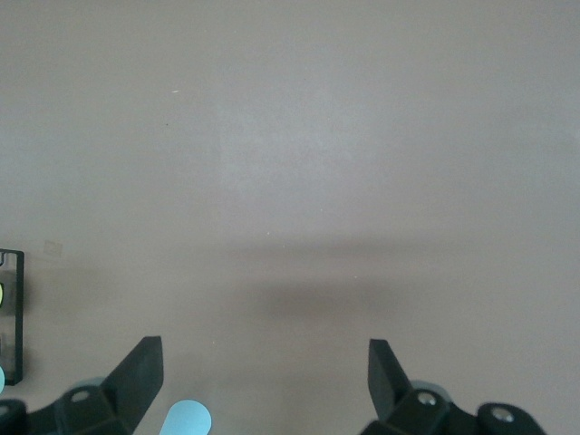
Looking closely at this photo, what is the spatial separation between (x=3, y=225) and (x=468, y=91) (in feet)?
2.520

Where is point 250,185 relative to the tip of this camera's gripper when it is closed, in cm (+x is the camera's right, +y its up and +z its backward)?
(-5.4, 11.2, -38.6)

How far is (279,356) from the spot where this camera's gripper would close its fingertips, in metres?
0.444

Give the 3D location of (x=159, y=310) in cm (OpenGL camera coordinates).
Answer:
(-21.7, -15.0, -57.3)

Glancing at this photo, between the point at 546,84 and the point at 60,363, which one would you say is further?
the point at 60,363

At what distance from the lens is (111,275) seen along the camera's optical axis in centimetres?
57.0

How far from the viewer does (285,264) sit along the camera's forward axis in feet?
1.837

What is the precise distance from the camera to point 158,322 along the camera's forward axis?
22.65 inches

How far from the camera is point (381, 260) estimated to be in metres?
0.555

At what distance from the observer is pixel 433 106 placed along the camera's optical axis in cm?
53.1

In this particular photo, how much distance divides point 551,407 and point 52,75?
0.960 metres

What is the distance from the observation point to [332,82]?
532 millimetres

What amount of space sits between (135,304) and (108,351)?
95 millimetres

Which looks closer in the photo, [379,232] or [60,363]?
[379,232]

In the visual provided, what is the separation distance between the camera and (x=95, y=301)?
575 millimetres

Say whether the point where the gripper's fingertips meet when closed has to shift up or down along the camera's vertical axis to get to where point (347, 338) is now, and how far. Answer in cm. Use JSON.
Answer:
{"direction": "down", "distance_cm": 13.5}

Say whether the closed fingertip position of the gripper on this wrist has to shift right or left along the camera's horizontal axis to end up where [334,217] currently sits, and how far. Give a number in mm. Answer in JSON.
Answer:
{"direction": "right", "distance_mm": 77}

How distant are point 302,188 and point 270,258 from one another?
0.123 meters

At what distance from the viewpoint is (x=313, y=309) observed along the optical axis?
0.566 meters

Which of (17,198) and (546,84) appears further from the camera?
(17,198)

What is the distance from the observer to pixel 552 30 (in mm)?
516

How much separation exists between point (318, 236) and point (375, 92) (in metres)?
0.237

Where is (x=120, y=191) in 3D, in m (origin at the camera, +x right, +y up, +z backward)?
(-0.274, 0.043, -0.556)

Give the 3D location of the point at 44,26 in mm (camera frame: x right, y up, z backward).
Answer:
(-381, 296, -535)

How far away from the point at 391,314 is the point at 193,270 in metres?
0.327
